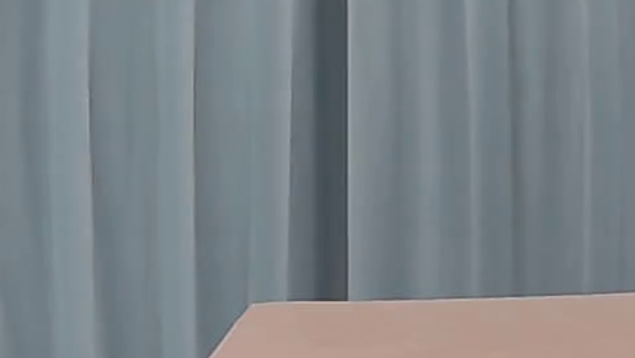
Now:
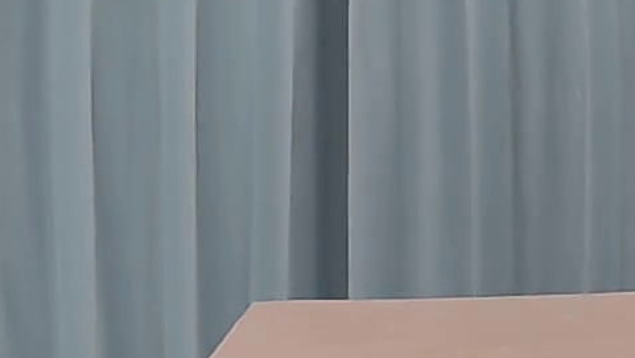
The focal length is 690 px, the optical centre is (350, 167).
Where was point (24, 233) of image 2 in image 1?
[22, 233]
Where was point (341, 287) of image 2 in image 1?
[340, 288]
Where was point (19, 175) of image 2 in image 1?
[17, 175]
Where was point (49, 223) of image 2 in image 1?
[47, 224]
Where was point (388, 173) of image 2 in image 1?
[387, 173]
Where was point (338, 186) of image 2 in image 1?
[337, 187]
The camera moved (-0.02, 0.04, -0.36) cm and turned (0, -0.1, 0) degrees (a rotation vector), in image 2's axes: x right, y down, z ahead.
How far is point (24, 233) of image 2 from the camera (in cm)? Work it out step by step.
Match in image 1: (22, 233)
Lens distortion: too large to triangulate
Depth ≈ 121.9 cm
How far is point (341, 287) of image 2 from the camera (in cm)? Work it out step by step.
Match in image 1: (340, 288)
Lens distortion: small
With the camera's turn undone = (340, 288) rotated by (0, 0.1, 0) degrees = (341, 288)
Parallax in y = 288 − 287 = 1 px, too small to triangulate
Depth ≈ 117.3 cm
